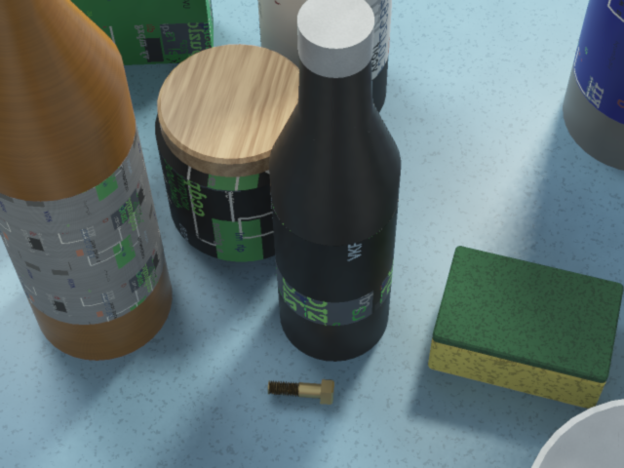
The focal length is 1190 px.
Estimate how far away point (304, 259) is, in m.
0.560
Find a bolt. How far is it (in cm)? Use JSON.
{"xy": [304, 390], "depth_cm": 62.0}
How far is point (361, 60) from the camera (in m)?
0.466
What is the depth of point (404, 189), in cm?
70.1
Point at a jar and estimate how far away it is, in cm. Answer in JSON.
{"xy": [224, 146], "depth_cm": 60.1}
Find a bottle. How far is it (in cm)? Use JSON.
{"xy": [334, 190], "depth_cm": 51.6}
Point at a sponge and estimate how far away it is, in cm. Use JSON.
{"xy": [526, 327], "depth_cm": 60.7}
